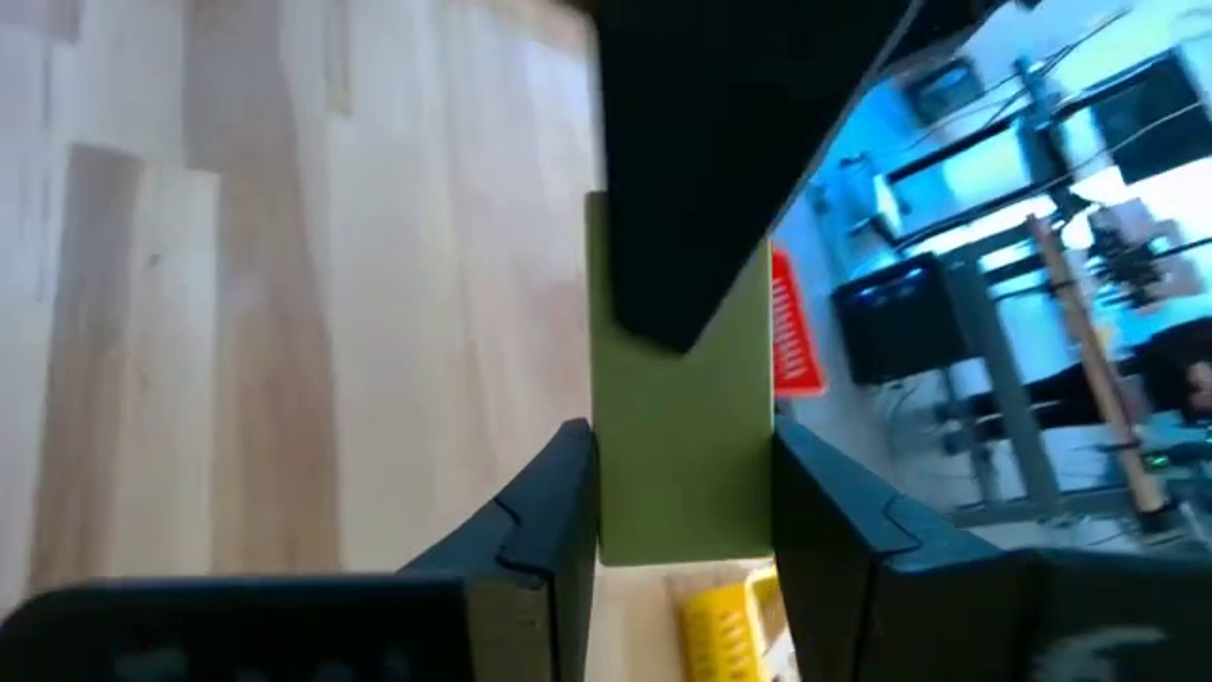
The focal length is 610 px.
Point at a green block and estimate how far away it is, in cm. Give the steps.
Position in the image: (684, 406)
Edges: (593, 379), (769, 376)
Size in pixels = sqrt((769 - 593)^2 + (379 - 376)^2) = 176 px
Physical size ≈ 2.8 cm
Distance from the camera = focal length * physical size / size in pixels = 610 * 2.8 / 176 = 9.7 cm
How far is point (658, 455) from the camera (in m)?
0.099
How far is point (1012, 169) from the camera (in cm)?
294.7
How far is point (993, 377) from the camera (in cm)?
252.3
